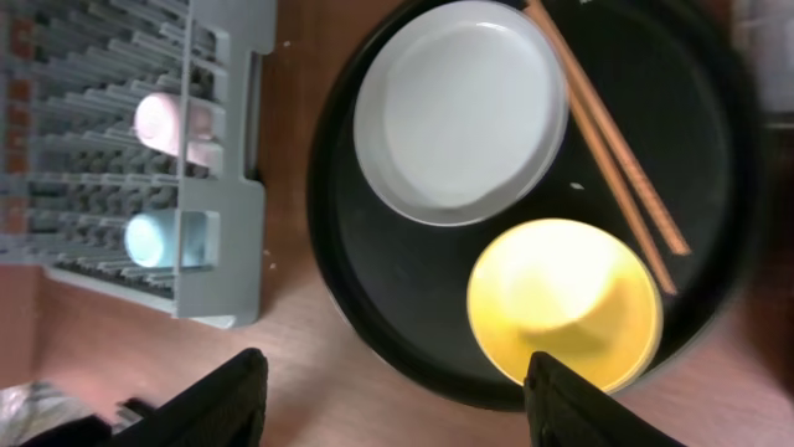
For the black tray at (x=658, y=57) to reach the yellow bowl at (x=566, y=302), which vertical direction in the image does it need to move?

down

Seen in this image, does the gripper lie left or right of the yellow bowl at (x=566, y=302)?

left

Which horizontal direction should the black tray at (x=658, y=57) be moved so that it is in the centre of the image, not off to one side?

left

